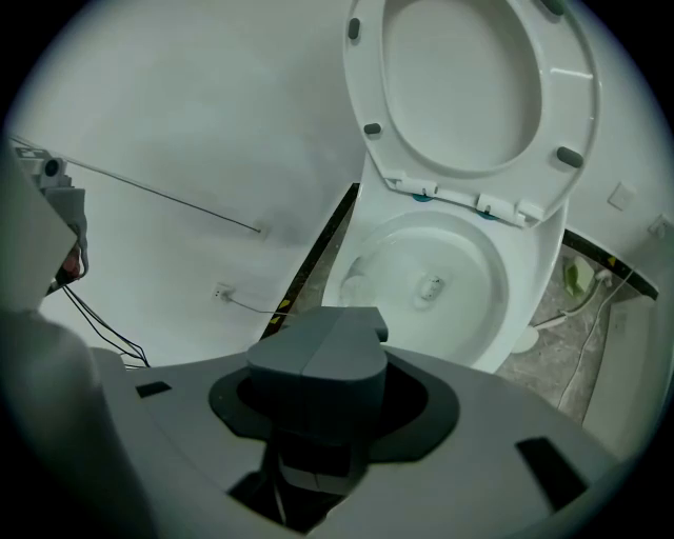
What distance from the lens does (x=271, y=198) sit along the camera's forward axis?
0.66 metres

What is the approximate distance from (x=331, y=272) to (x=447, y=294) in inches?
12.60

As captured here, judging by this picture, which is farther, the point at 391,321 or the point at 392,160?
the point at 391,321

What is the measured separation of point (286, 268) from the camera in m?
0.84

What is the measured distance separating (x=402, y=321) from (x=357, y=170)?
867 mm

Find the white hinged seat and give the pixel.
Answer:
(475, 95)

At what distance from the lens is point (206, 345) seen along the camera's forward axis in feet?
2.05

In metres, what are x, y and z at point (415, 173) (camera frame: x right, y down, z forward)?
(0.160, -0.195, 0.281)

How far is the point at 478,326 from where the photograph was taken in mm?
235

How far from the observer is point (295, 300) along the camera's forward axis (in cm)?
93.6

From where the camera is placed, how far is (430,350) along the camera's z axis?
11.61 inches

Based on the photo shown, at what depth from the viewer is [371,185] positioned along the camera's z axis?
14.27 inches

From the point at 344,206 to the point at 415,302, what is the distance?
0.76m

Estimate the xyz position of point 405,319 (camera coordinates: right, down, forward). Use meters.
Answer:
(0.187, 0.142, 0.404)

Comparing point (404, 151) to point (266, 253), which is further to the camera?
point (266, 253)

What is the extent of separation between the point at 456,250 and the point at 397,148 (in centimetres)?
25.8

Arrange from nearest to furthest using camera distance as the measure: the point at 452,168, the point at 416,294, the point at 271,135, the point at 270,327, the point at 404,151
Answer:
the point at 452,168
the point at 404,151
the point at 416,294
the point at 271,135
the point at 270,327

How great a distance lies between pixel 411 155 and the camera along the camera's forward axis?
0.25 m
